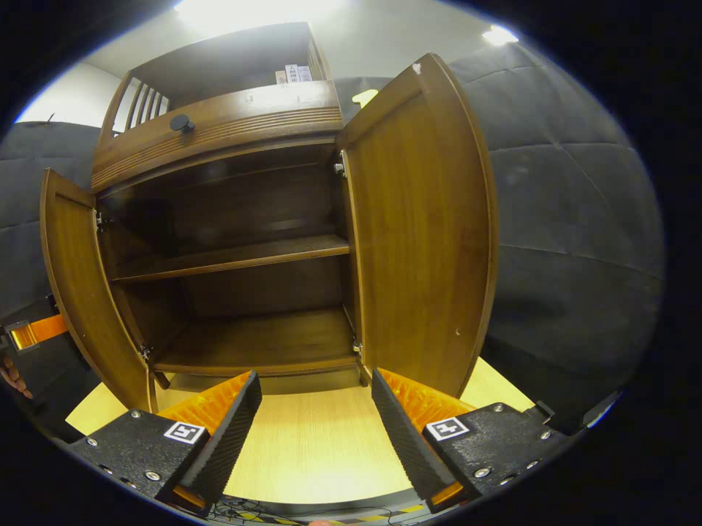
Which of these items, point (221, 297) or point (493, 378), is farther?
point (221, 297)

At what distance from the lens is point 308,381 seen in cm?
53.3

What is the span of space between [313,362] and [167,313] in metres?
0.462

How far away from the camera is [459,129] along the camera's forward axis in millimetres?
120

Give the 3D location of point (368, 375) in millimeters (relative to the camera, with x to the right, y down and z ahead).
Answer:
(43, 258, 427)

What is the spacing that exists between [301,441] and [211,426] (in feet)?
1.370

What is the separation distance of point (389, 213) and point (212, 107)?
379 mm

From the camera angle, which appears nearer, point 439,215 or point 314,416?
point 439,215

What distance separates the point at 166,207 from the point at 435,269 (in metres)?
0.719

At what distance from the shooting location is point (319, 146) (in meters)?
0.356

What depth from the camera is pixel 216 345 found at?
0.518 meters

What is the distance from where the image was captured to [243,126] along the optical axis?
29.3cm

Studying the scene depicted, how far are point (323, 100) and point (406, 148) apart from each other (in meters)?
0.257

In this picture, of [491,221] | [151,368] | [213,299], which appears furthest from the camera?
[213,299]

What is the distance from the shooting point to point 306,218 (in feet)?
2.026

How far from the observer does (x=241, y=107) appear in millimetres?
285

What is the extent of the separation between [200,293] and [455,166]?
776 mm

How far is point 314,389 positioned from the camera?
502 mm

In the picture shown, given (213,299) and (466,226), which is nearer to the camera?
(466,226)

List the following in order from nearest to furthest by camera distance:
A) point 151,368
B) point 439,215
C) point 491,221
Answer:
point 491,221
point 439,215
point 151,368

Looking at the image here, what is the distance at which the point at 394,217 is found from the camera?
9.77 inches

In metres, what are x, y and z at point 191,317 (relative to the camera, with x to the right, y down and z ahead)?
(-0.539, 0.213, 0.640)

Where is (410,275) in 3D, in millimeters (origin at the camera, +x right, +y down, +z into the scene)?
(63, 14, 238)
